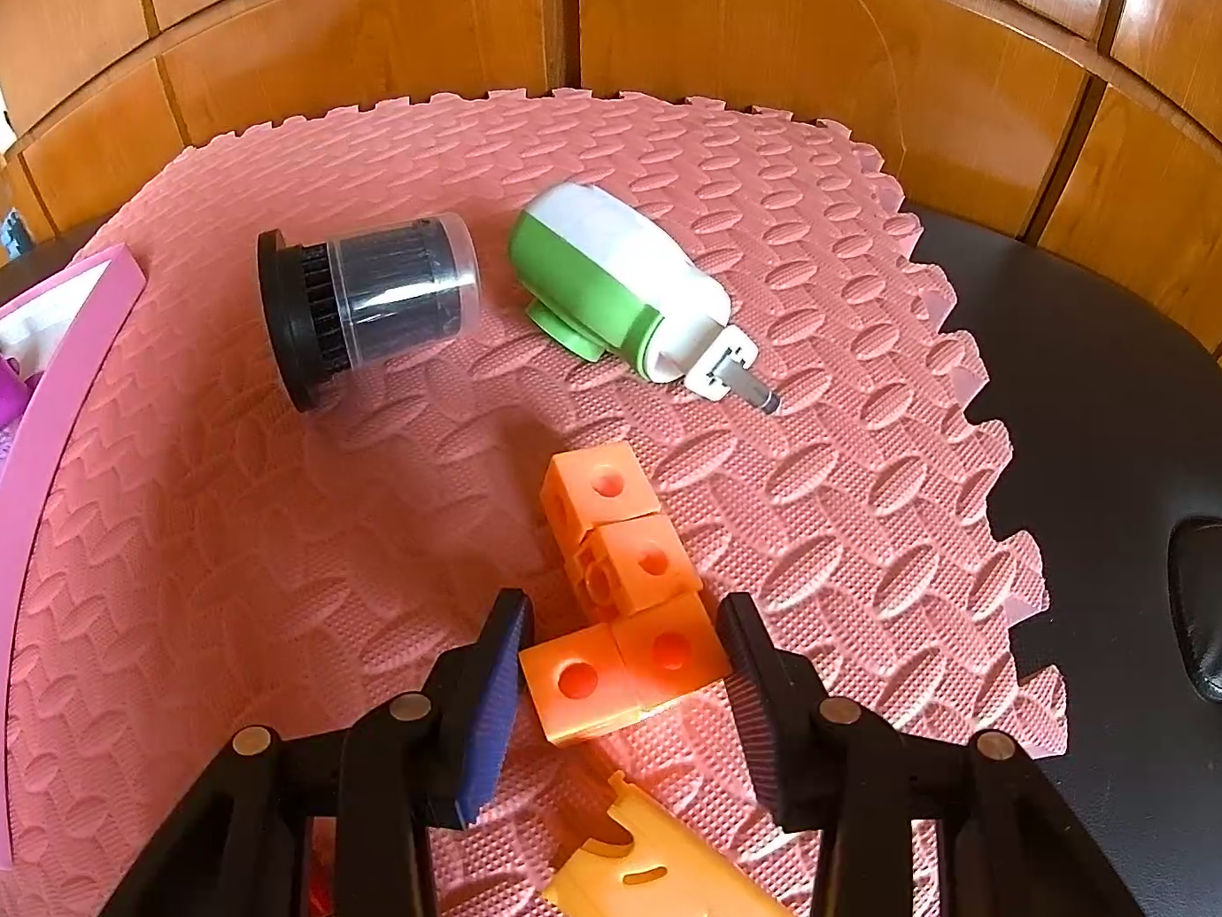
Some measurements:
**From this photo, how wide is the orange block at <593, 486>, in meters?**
about 0.026 m

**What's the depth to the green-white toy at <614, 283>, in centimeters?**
about 13.0 cm

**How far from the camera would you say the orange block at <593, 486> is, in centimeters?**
about 12.3 cm

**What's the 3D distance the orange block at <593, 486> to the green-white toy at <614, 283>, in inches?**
about 2.0 in

